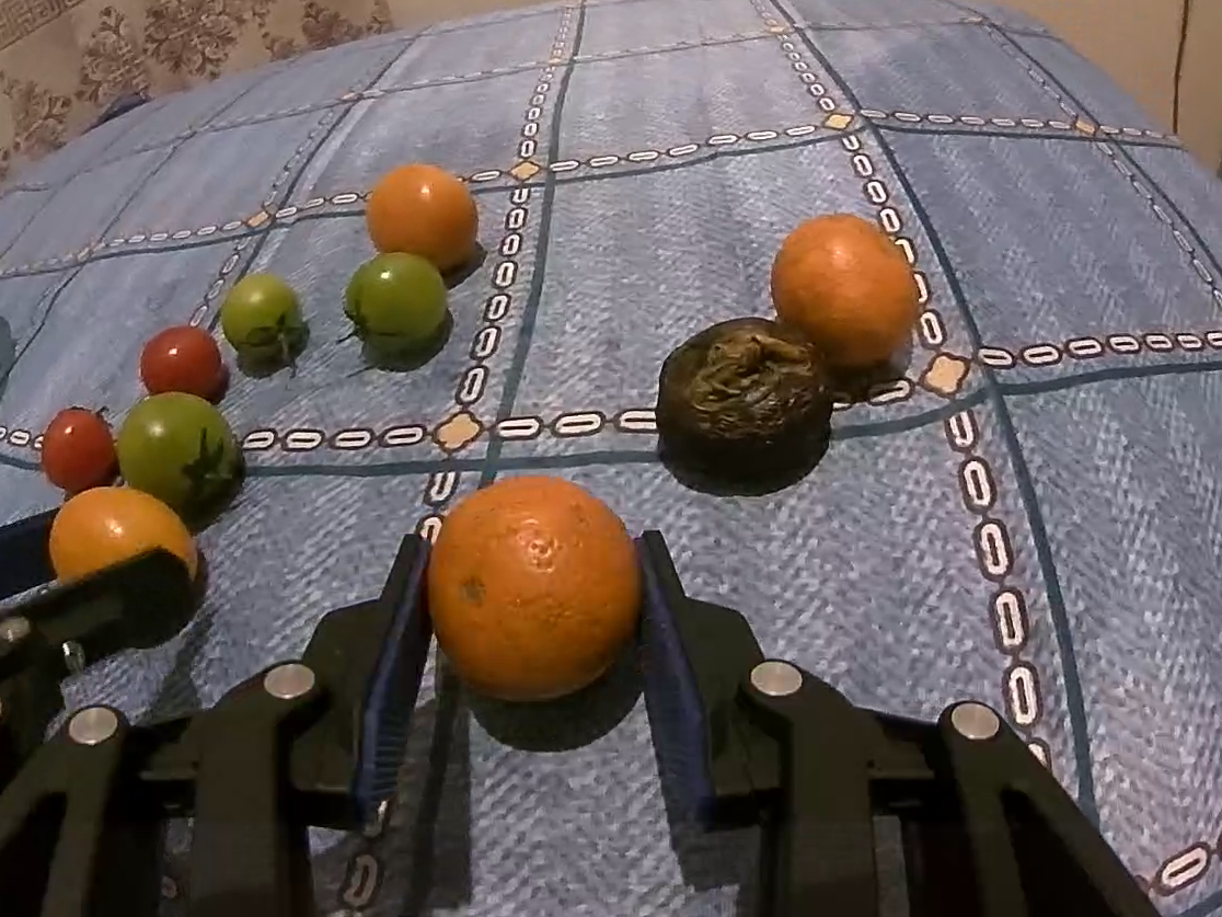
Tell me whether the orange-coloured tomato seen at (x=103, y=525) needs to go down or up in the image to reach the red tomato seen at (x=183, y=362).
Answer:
up
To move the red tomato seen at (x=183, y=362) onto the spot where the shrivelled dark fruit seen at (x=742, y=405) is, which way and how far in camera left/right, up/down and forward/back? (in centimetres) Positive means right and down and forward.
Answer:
[16, 1, -6]
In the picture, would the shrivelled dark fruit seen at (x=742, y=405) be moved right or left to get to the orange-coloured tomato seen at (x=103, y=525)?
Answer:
left
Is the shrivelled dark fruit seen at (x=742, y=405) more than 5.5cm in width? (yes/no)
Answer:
No.
